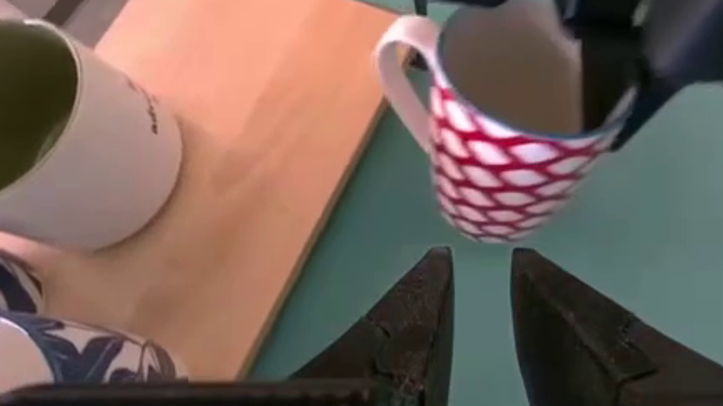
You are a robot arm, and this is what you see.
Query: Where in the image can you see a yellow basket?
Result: can't see any yellow basket
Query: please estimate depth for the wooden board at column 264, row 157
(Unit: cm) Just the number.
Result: 32.7
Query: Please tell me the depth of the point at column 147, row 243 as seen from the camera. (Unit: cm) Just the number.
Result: 32.7
